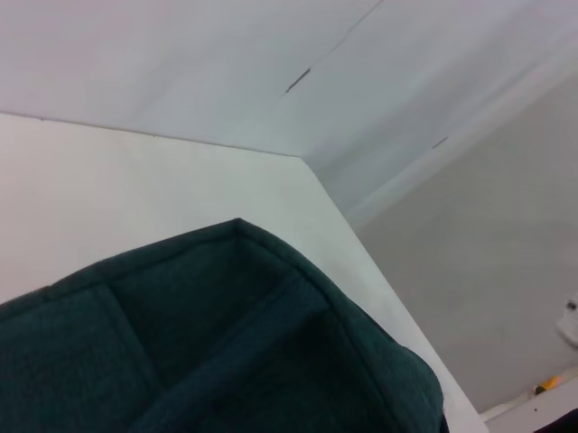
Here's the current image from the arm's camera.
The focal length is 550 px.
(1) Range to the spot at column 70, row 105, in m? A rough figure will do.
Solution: The depth is 0.47 m.
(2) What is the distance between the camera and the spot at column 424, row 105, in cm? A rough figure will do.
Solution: I'd say 96 cm.
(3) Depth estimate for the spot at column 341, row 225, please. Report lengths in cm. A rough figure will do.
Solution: Around 86 cm.
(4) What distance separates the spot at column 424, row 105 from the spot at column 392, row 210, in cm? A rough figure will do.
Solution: approx 62 cm
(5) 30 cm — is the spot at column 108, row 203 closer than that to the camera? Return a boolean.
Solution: False
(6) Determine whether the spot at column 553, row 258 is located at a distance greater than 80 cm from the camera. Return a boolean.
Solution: True
